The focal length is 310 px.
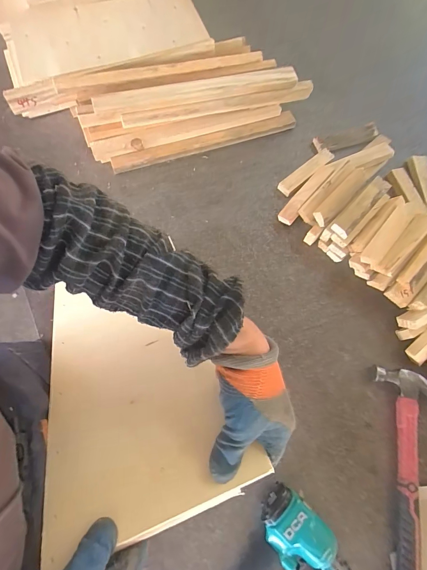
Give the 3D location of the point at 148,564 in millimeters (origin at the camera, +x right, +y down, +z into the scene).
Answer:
(-98, 419, 458)

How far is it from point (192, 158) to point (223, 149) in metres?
0.078

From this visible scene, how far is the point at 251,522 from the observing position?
0.472m

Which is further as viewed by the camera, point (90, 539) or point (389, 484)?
point (389, 484)

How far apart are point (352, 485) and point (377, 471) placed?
4.8cm

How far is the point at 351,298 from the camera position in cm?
61.5

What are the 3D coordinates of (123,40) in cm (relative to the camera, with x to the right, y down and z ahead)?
(-22.7, -61.6, 77.2)

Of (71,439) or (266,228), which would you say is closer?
(71,439)

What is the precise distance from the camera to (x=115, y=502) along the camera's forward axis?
12.02 inches

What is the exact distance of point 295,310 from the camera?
60.0 centimetres

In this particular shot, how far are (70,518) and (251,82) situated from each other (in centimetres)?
79.8

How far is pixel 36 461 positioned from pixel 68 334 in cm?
18.3

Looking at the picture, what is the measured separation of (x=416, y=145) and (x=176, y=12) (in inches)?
27.43

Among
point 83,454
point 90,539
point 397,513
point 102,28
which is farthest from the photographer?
point 102,28

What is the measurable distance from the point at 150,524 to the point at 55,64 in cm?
92.0

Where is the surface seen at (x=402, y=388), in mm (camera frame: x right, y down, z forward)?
(334, 181, 539)

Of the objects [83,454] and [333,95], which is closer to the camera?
[83,454]

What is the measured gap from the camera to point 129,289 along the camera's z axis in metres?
0.287

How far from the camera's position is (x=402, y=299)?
1.855 feet

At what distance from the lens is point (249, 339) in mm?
292

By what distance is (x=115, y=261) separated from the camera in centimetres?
27.0

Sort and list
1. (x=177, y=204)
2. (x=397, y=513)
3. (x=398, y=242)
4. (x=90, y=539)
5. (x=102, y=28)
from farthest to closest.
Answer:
(x=102, y=28), (x=177, y=204), (x=398, y=242), (x=397, y=513), (x=90, y=539)

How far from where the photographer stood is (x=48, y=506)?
31.1 centimetres
